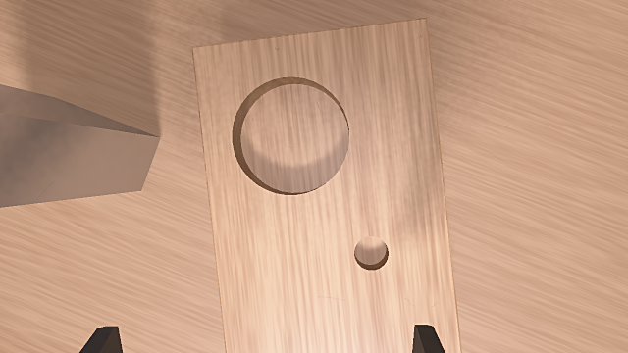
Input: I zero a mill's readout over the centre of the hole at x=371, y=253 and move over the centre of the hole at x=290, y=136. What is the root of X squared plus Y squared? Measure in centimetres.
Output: 3.9 cm
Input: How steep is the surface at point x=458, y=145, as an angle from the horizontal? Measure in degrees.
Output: 0 degrees
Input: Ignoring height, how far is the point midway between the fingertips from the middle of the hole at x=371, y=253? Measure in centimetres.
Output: 2.7 cm
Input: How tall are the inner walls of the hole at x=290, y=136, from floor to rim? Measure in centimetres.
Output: 1.2 cm
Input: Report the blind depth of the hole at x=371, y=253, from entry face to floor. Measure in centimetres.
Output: 0.8 cm
